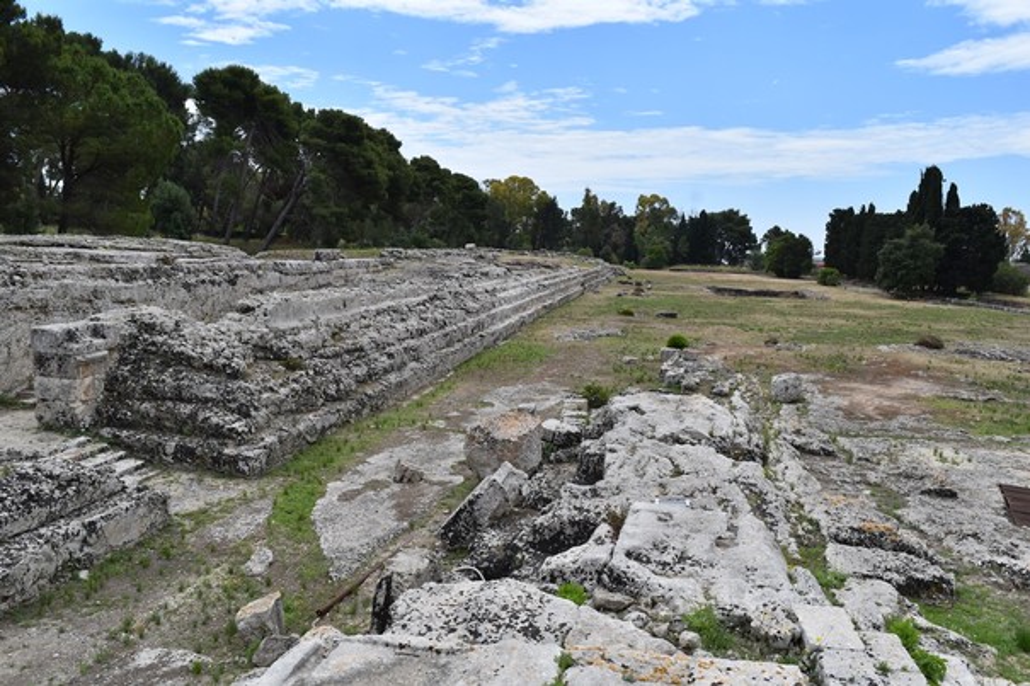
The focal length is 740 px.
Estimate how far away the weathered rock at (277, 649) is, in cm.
510.5
